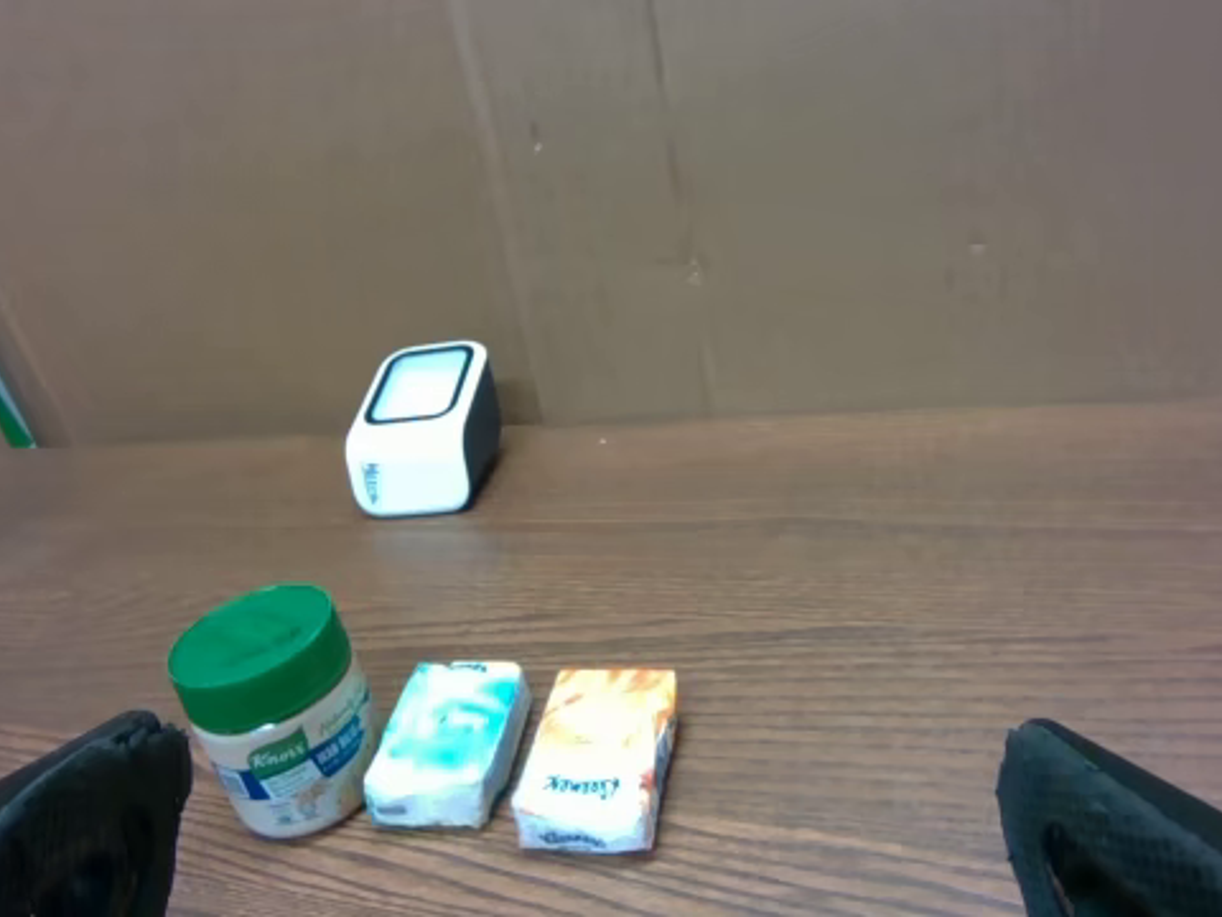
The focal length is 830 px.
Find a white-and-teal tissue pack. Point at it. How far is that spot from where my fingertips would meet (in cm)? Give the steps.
Where the fingertips would meet: pixel (607, 759), depth: about 9.5 cm
White-and-teal tissue pack: pixel (439, 775), depth: about 32.3 cm
Ahead = object depth - fingertip depth = 32.3 - 9.5 = 22.8 cm
Right of the fingertips: about -6.6 cm
Down from the fingertips: about 9.1 cm
Distance = sqrt(ahead^2 + right^2 + down^2) = sqrt(22.8^2 + (-6.6)^2 + 9.1^2) = 25.4 cm
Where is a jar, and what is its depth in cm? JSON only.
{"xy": [268, 678], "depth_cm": 30.6}
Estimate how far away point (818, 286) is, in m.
0.59
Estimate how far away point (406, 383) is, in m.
0.62
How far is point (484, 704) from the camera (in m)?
0.35
